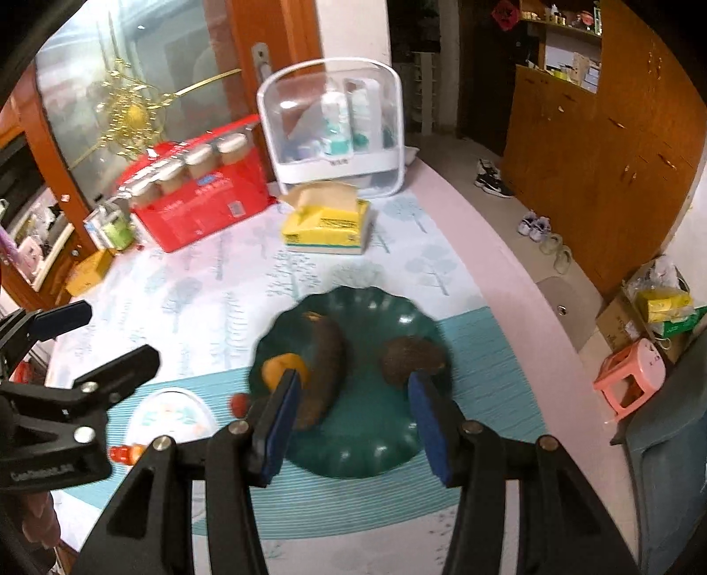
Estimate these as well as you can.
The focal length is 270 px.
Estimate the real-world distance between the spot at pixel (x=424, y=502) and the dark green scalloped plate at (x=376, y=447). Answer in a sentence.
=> The distance of the spot at pixel (x=424, y=502) from the dark green scalloped plate at (x=376, y=447) is about 8.5 centimeters.
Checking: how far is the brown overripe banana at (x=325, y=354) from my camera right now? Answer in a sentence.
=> The distance between the lens and the brown overripe banana at (x=325, y=354) is 29.9 centimeters.
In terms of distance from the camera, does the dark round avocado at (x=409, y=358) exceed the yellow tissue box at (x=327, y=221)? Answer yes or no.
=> No
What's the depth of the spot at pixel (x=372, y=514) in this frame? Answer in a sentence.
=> The distance between the camera and the spot at pixel (x=372, y=514) comes out to 22.0 centimeters.
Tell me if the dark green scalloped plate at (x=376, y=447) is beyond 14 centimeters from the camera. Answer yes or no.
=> Yes
